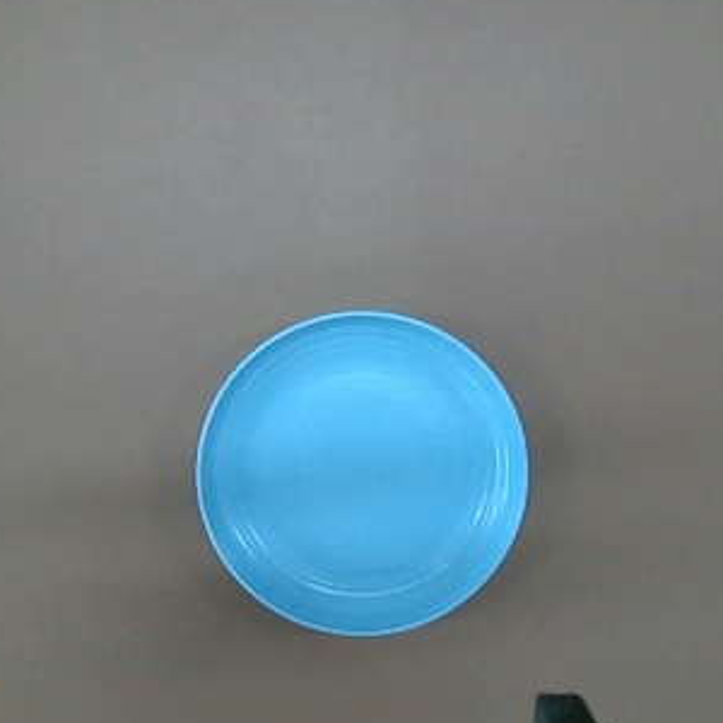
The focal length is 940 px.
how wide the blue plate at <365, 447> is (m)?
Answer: Around 0.197m, I'd say.
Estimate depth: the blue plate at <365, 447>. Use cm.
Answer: About 57.6cm from the camera.
